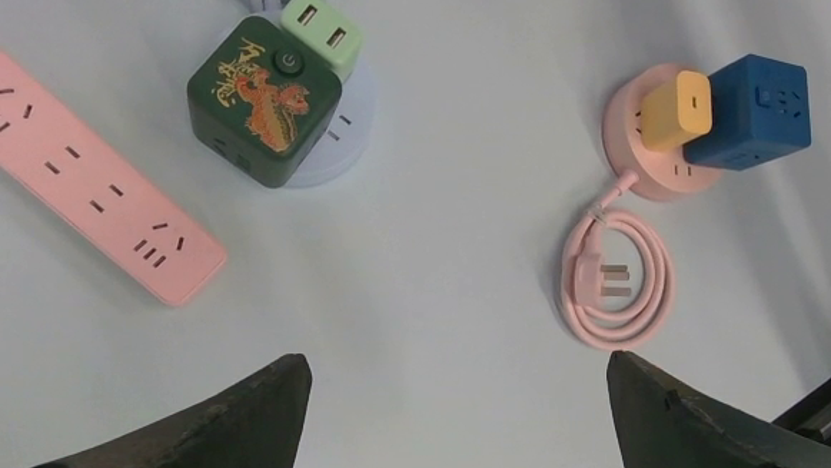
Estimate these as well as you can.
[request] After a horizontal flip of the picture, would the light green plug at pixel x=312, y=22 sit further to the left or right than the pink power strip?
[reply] left
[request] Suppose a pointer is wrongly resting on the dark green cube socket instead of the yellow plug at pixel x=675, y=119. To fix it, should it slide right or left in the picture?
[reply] right
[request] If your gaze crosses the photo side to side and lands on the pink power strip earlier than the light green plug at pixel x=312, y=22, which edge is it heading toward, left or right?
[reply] right
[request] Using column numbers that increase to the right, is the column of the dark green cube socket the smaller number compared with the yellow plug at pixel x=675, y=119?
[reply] yes
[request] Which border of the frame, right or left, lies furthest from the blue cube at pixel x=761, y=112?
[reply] left
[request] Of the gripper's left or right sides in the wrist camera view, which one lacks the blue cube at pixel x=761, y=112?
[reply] left
